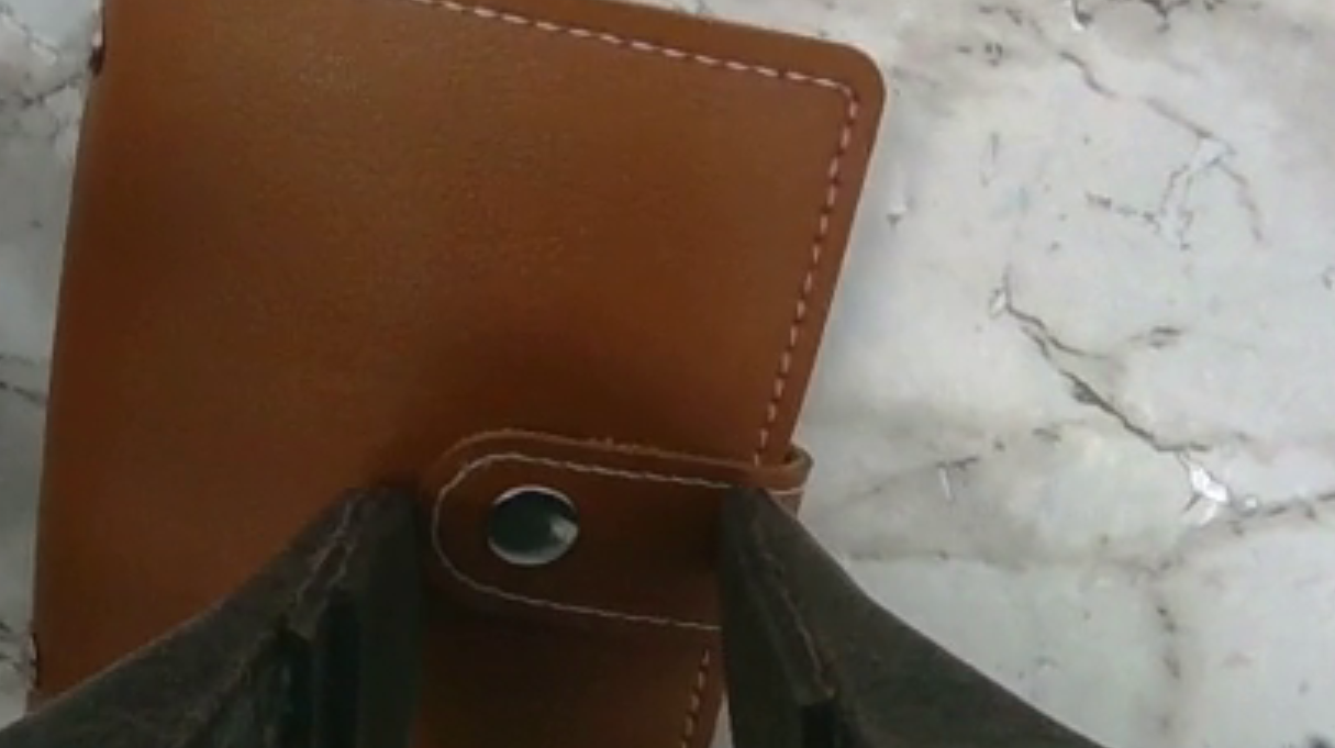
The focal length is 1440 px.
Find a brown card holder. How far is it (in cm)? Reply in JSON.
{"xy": [466, 196], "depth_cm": 14.5}
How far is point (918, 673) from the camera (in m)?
0.093
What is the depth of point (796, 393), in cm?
15.1
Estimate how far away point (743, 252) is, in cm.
14.6
